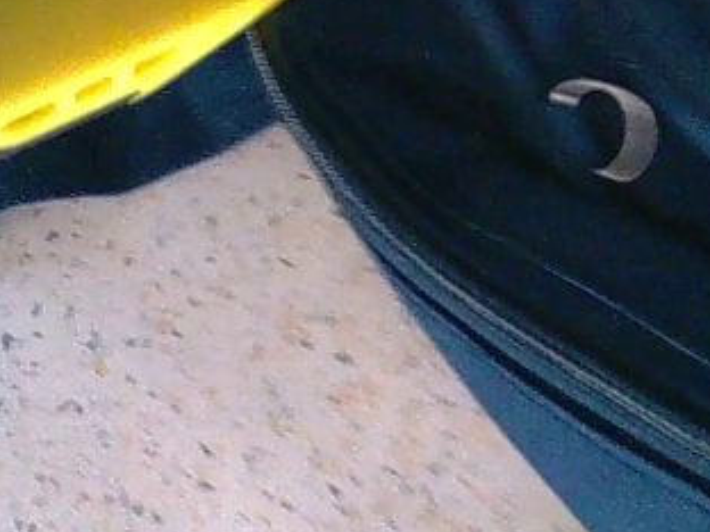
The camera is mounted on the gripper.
Tell me the distance between the camera and point (554, 308). 14.8 centimetres
Roughly how far is point (347, 376) from point (205, 353) in the actual scene? 3.4 centimetres
distance from point (253, 337) to point (96, 430)? 4.6 centimetres
Distance of point (96, 430) from the lens? 20.1 centimetres
